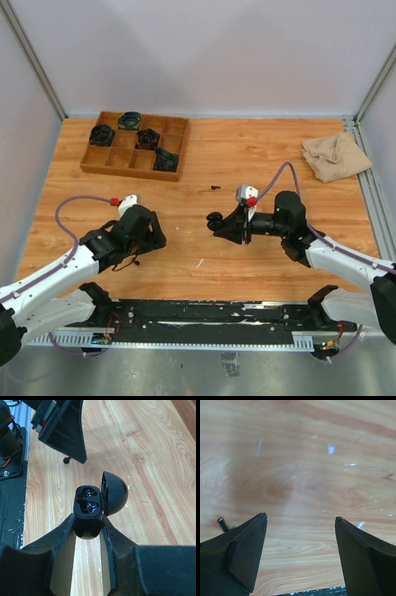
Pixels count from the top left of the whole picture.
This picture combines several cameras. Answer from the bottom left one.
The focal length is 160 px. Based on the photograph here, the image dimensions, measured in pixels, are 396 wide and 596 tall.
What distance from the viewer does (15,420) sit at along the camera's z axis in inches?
20.95

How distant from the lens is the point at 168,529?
0.28 metres

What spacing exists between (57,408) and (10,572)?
0.710ft

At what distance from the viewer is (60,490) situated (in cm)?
35.2

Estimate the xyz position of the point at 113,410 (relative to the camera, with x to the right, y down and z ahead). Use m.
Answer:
(0.046, -0.263, 0.476)

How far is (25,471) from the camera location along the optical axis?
0.40 metres

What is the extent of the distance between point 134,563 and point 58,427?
0.23 meters

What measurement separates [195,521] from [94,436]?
0.32 meters

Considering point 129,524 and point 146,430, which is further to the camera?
point 146,430

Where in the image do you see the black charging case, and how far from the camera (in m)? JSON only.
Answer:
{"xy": [87, 509], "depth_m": 0.114}

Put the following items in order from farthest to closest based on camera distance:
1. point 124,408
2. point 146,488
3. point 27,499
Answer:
point 124,408 → point 27,499 → point 146,488

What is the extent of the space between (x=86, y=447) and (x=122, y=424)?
0.408 ft

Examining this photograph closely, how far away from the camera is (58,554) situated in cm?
7.0

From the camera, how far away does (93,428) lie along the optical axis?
17.54 inches

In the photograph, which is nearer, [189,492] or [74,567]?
[74,567]

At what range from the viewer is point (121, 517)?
0.30m

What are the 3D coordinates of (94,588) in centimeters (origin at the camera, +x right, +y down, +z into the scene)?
(-0.5, 14.1, 24.6)

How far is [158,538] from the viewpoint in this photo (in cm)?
27.1
